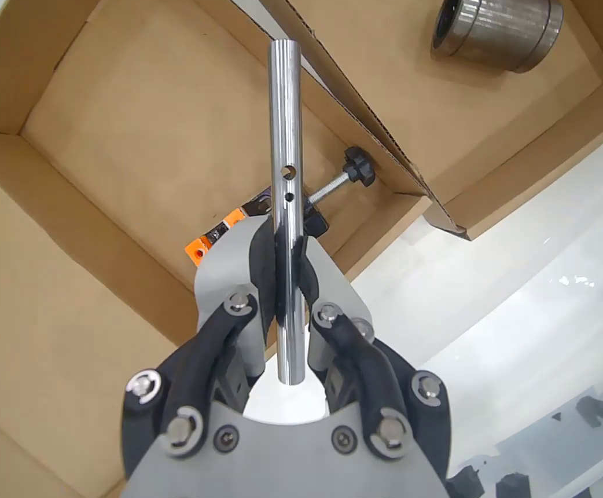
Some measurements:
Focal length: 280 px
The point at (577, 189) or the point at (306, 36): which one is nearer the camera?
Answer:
the point at (306, 36)
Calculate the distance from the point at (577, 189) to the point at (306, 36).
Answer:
26.5 cm
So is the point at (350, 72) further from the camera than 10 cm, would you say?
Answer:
yes
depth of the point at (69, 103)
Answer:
22.9 cm
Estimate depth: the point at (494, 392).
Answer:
29.2 cm
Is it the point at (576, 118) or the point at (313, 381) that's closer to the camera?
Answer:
the point at (576, 118)
